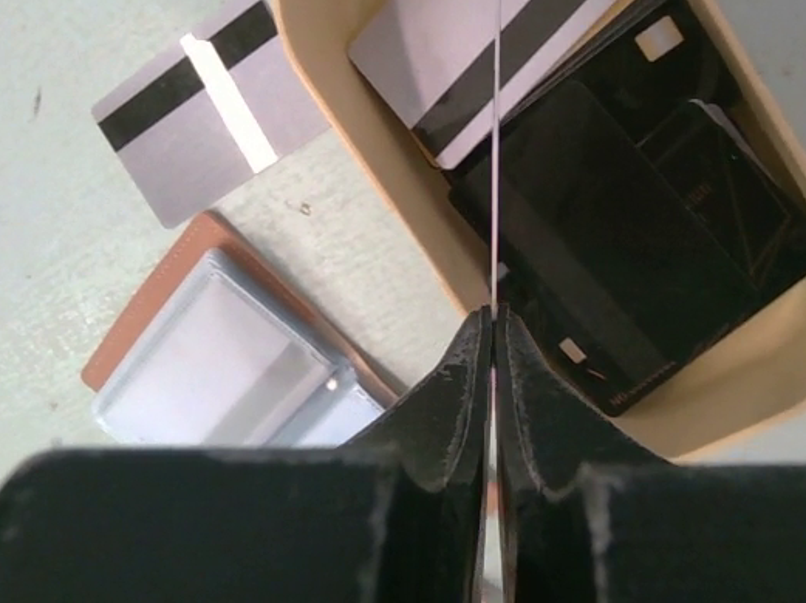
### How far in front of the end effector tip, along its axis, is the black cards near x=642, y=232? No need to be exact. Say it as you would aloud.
Five centimetres

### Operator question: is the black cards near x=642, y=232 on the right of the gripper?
Yep

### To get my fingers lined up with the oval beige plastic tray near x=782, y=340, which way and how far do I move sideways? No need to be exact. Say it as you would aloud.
Nine centimetres to the right

